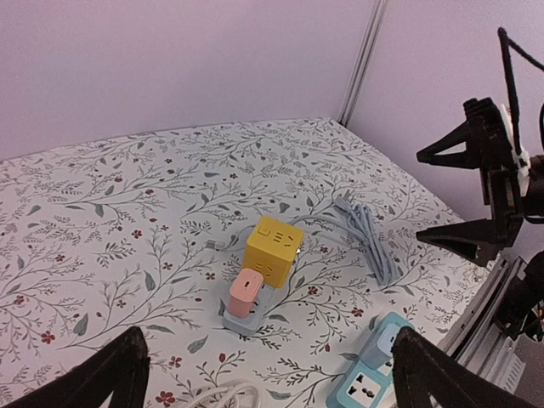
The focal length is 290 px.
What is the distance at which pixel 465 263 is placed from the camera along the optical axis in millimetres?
511

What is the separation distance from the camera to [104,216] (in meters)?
0.424

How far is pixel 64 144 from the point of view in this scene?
544 mm

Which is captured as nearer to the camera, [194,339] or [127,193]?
[194,339]

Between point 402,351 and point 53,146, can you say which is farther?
point 53,146

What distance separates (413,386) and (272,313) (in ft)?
0.986

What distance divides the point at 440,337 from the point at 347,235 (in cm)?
24.6

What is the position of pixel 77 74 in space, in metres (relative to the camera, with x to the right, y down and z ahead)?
(-0.397, -0.260, 0.473)

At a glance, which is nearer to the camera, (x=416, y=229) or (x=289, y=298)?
(x=289, y=298)

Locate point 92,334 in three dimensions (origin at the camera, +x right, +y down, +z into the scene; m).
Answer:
(-0.212, 0.161, 0.277)

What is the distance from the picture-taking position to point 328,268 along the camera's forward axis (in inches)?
17.36

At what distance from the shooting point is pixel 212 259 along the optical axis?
0.411m

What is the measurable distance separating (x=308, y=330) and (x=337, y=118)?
82.1 centimetres

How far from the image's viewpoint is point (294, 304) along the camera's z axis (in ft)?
1.238

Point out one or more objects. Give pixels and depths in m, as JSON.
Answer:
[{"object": "pink plug", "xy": [247, 295], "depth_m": 0.297}, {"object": "yellow cube", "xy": [272, 248], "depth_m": 0.336}]

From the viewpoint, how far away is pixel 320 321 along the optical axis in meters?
0.362

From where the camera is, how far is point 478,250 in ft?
0.711

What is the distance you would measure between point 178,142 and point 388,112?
2.122 ft
